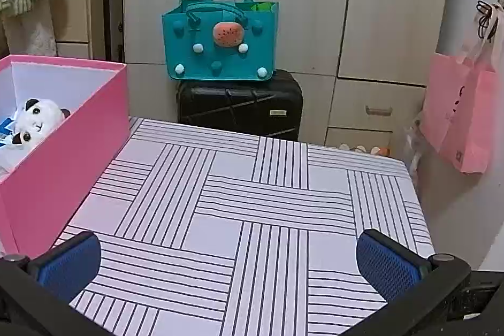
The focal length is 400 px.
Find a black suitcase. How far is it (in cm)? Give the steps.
Location: (267, 108)
Opposite edges: (177, 88), (302, 107)
Size in pixels = sqrt((302 - 177)**2 + (107 - 88)**2) = 126 px
True size ~ 34.7 cm
Distance = focal length * true size / size in pixels = 400 * 34.7 / 126 = 110.2 cm
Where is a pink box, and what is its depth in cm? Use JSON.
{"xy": [20, 212], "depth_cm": 30.1}
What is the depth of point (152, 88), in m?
1.306
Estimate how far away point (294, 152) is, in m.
0.561
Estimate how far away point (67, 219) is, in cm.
38.5
